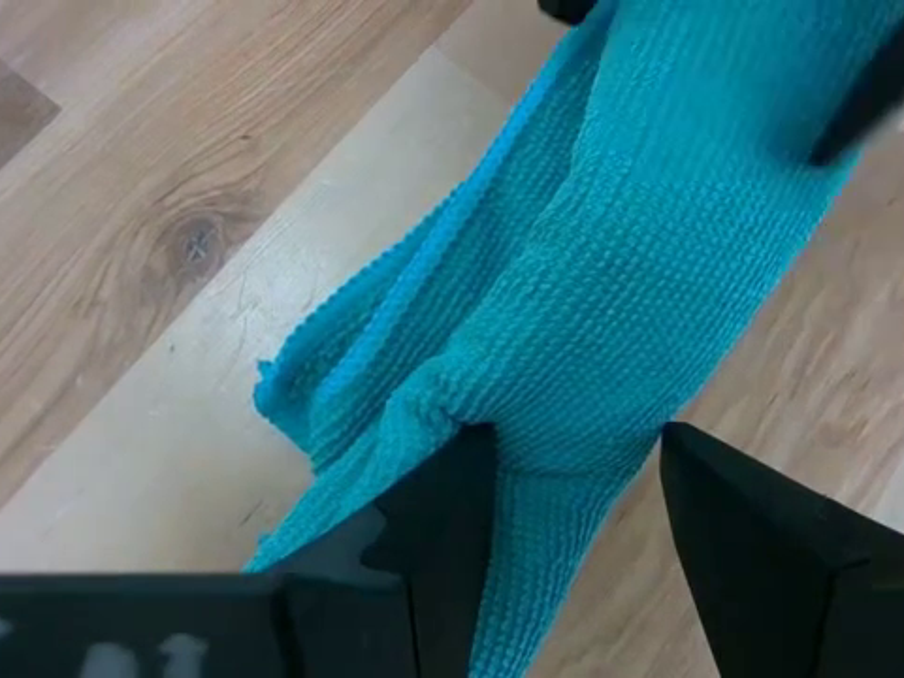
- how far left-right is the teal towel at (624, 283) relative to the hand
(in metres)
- right: 0.006m
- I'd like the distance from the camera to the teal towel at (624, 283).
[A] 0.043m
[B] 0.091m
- [B] 0.091m
